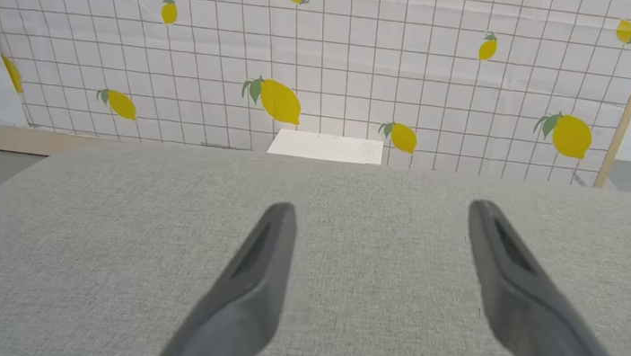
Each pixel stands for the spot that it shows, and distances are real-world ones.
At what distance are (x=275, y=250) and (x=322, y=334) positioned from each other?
0.148m

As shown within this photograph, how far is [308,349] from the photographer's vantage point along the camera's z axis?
0.721 ft

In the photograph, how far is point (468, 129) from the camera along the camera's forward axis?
83.8 centimetres

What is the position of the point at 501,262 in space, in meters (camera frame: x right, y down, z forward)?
(0.037, 0.017, 0.085)

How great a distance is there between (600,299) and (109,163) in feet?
1.264

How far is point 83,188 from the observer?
0.360 m

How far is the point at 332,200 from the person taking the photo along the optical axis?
335 millimetres

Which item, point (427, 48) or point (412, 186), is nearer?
point (412, 186)

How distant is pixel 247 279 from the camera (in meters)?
0.086

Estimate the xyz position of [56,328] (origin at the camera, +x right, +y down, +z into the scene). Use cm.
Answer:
(-13.3, 7.7, 23.8)

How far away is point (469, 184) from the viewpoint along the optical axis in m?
0.362

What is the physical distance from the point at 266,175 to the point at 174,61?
1.973ft

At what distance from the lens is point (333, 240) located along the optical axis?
0.294 meters

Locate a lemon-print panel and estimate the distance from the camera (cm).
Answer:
(329, 12), 77.8 cm

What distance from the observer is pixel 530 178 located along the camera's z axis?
0.857 meters

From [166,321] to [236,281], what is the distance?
17.4 cm

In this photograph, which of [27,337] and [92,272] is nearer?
[27,337]

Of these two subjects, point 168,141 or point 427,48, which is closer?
point 427,48
